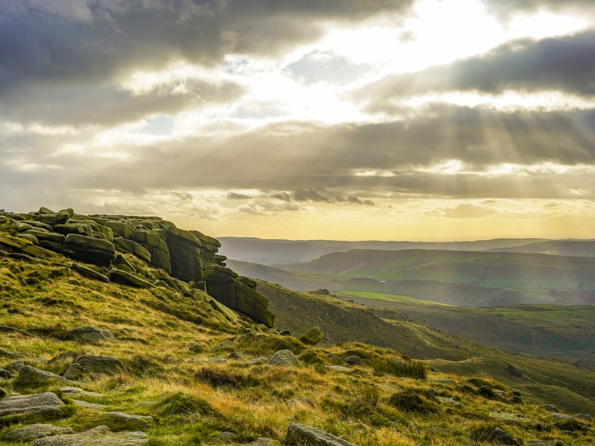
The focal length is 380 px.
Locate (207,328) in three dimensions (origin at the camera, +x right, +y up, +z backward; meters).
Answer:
(-11.11, -13.09, -46.99)

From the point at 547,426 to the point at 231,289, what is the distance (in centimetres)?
5834

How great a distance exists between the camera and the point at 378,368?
3365cm

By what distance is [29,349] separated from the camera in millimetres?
21907

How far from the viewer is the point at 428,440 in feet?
53.3

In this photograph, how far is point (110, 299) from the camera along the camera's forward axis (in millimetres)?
42408

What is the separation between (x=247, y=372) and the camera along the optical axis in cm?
2149

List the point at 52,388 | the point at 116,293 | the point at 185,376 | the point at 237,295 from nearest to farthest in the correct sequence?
the point at 52,388, the point at 185,376, the point at 116,293, the point at 237,295

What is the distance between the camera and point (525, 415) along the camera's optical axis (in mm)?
25184

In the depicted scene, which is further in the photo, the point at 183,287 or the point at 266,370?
the point at 183,287

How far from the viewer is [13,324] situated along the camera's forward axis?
1033 inches

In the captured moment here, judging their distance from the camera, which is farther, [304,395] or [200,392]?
[304,395]

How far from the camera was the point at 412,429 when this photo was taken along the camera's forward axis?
57.2ft

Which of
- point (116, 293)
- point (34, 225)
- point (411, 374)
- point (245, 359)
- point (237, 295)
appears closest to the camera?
point (245, 359)

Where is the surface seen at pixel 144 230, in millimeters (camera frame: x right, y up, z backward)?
(-29664, -1476, -73580)

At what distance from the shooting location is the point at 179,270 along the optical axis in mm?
73344

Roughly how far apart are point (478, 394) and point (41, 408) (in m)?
29.9

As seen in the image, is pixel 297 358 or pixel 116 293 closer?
pixel 297 358

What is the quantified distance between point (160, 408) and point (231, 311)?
53761mm

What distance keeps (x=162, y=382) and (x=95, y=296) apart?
28687 mm

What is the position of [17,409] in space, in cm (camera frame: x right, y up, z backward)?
(-858, -572, -1151)

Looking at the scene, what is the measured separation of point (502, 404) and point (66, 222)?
63.8m

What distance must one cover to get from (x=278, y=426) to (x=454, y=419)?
40.5ft
